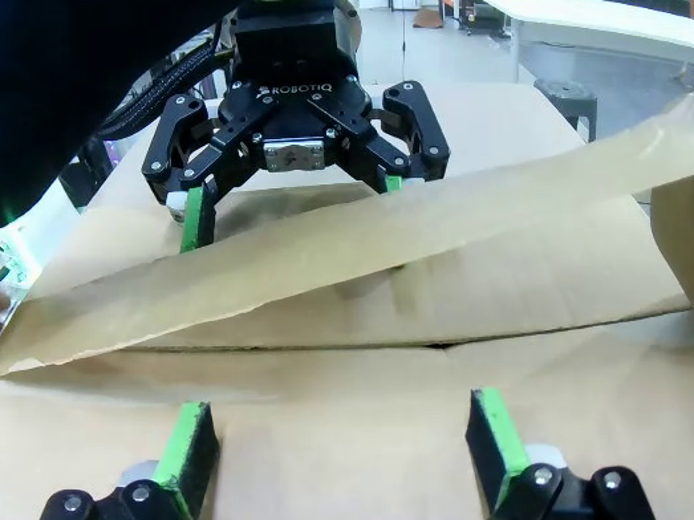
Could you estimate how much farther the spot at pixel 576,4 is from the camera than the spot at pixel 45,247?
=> Approx. 78.2 centimeters
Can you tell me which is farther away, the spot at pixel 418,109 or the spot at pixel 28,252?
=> The spot at pixel 28,252
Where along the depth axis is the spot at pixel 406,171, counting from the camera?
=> Approx. 21.6 centimeters
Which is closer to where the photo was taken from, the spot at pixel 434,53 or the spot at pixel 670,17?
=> The spot at pixel 670,17
